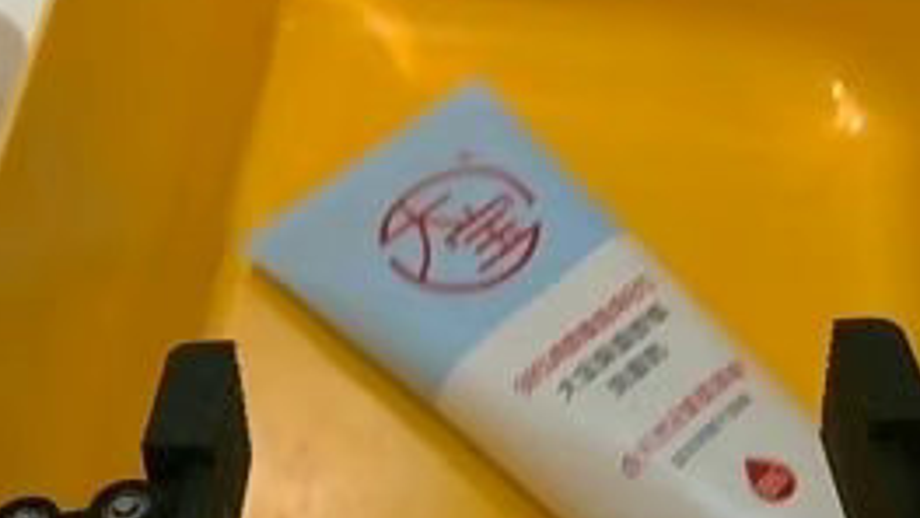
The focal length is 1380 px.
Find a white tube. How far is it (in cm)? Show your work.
Position in the image: (456, 257)
Opposite edges: (542, 501), (715, 328)
Size in the image = √((715 - 542)² + (501 - 328)²) = 245 px
True size ≈ 5.6 cm
Distance = focal length × true size / size in the image = 1380 × 5.6 / 245 = 31.5 cm
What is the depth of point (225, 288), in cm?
33.7
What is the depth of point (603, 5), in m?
0.368
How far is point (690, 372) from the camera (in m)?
0.313
